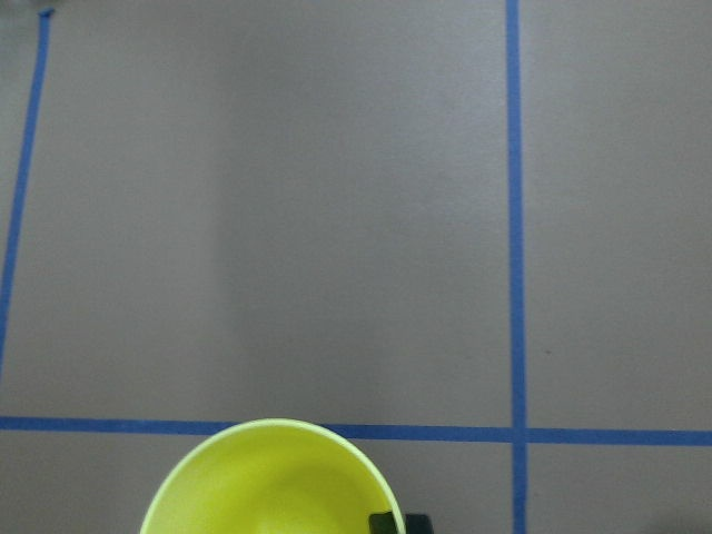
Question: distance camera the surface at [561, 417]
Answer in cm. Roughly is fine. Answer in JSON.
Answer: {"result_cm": 34}

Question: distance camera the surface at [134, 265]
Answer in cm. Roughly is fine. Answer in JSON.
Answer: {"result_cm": 40}

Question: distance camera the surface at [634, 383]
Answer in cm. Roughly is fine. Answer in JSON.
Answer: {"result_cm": 34}

